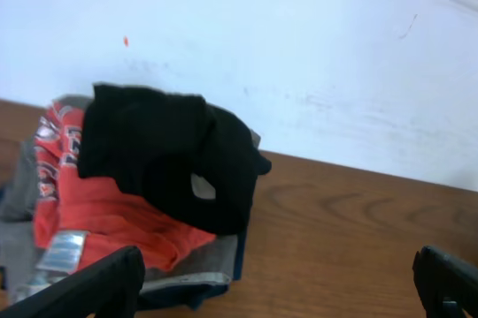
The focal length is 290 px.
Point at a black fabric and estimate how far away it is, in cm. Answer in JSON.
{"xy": [159, 137], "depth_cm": 26.1}
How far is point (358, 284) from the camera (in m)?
0.471
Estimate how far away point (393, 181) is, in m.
0.650
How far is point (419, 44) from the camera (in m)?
0.406
